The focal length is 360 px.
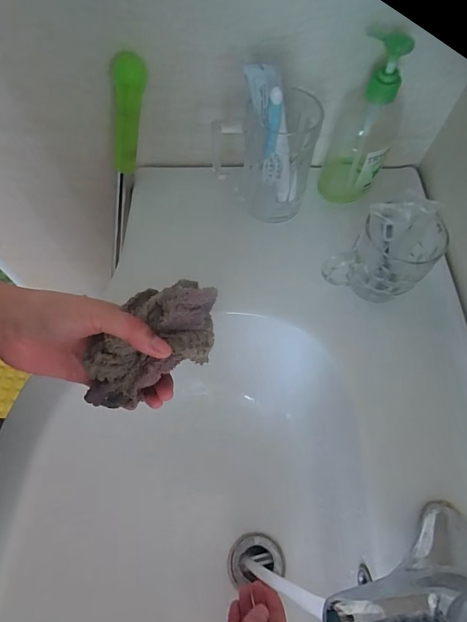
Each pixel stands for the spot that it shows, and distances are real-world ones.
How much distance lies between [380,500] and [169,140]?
52.3 cm

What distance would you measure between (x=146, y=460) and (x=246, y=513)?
0.141 metres

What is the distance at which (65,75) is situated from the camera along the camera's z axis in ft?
1.369

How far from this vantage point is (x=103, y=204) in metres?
0.594

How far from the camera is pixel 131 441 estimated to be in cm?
45.6

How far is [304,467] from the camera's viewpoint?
448 mm

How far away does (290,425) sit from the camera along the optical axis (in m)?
0.452

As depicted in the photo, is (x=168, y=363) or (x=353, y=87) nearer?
(x=168, y=363)

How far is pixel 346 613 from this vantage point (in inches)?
9.56

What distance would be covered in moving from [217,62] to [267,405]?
1.327ft

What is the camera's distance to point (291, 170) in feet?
1.378

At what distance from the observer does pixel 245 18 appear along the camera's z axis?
423 mm

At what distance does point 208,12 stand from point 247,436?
1.641 feet

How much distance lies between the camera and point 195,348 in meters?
0.284

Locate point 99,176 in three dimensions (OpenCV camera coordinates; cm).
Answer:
(-19.9, -19.9, 53.8)

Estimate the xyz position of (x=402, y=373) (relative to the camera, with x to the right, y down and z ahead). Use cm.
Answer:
(19.3, 7.1, 41.7)

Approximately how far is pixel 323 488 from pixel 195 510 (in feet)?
0.531

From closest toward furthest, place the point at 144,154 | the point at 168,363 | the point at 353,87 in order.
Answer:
the point at 168,363 → the point at 353,87 → the point at 144,154

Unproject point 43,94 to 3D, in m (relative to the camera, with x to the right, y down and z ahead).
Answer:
(-0.223, -0.255, 0.428)

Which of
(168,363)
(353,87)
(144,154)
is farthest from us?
(144,154)

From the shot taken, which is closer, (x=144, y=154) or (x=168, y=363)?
(x=168, y=363)

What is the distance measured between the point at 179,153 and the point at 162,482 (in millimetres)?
443
